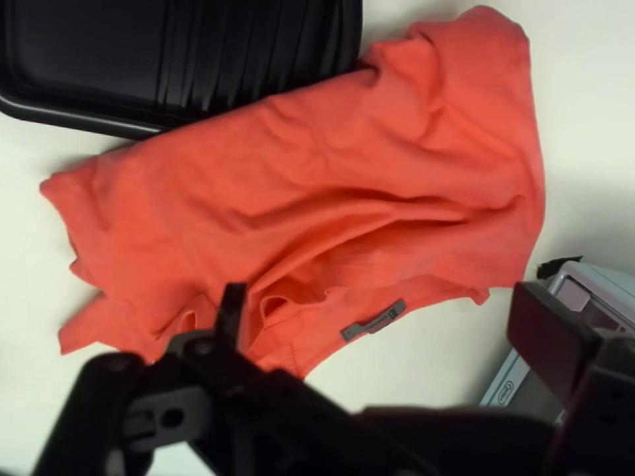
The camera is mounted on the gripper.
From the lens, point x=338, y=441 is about 7.9 centimeters away.
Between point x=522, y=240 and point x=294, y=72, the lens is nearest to point x=294, y=72.
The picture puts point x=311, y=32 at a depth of 34.4 centimeters.
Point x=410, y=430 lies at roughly 9.2 centimeters from the camera.
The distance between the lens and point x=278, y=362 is 46.7 centimeters.
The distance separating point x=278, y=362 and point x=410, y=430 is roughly 38.8 centimeters.
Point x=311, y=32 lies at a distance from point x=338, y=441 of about 31.9 centimeters.
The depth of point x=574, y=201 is 46.9 centimeters.
